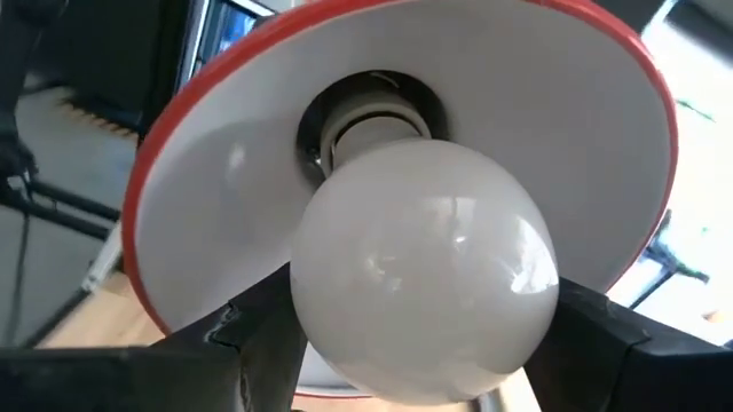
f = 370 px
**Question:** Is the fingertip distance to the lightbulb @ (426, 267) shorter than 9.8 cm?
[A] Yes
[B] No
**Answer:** A

